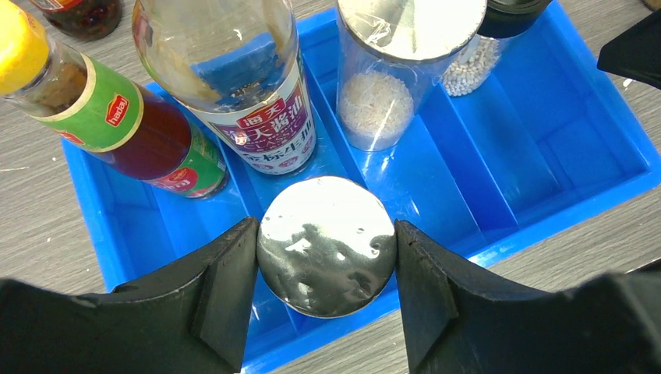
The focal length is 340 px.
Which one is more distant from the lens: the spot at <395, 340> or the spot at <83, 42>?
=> The spot at <83, 42>.
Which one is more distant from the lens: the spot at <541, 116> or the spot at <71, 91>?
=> The spot at <541, 116>.
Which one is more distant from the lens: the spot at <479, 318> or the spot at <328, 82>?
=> The spot at <328, 82>.
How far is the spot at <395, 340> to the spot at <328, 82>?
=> About 229 mm.
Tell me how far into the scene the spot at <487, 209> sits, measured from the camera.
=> About 256 mm.
